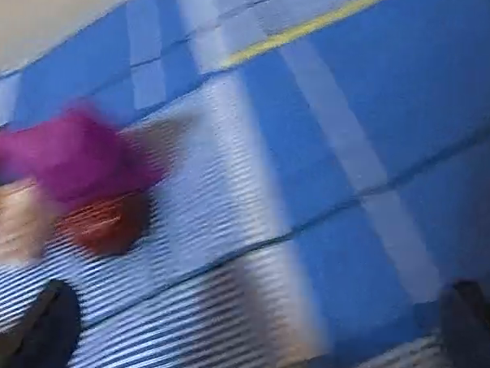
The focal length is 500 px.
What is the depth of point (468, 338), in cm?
9.2
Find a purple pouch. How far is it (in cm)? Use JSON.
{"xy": [78, 159], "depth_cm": 17.1}
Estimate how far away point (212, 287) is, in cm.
15.5
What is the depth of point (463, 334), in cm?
9.5
